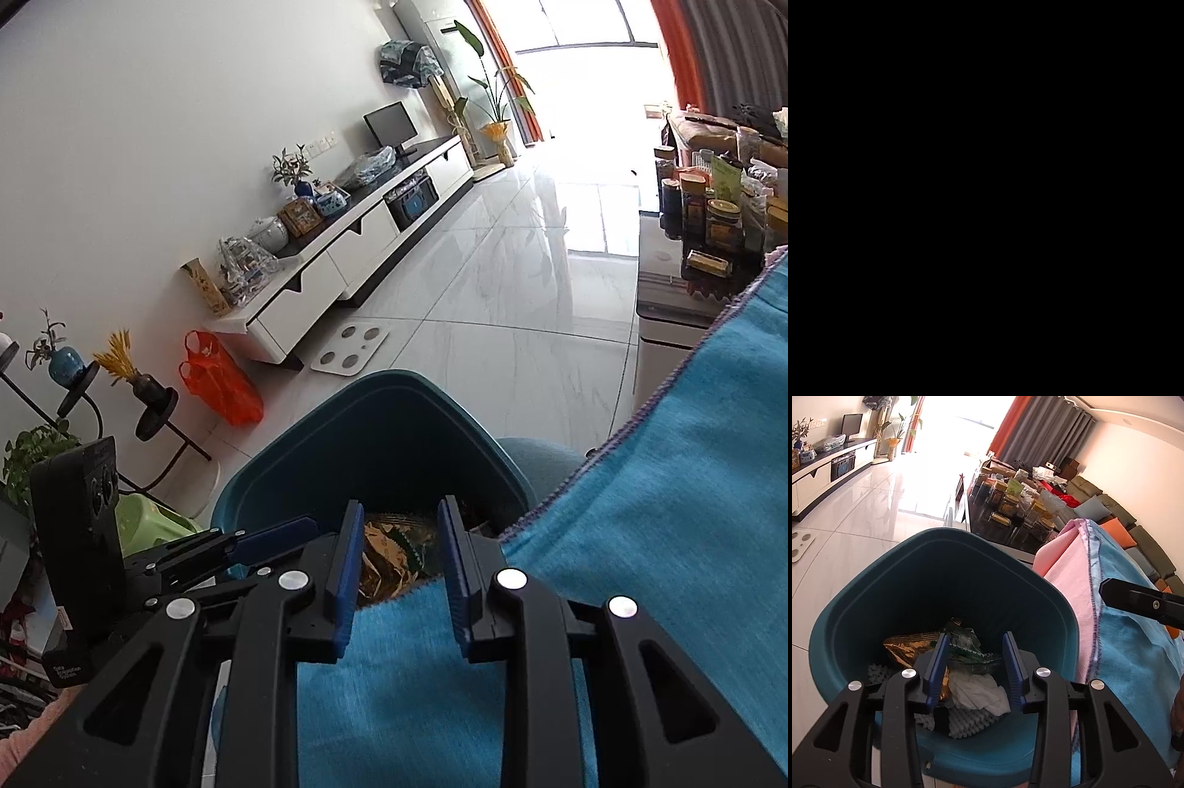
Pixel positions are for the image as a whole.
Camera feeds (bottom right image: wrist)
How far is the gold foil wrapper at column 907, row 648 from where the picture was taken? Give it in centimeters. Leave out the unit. 17.5
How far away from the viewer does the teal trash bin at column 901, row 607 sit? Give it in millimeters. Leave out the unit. 170
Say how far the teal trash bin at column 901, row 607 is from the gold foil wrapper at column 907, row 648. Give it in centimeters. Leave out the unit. 4.4
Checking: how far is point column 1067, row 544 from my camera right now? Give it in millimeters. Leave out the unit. 355
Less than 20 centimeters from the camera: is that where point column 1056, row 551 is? nope
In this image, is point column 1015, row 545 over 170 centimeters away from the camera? nope
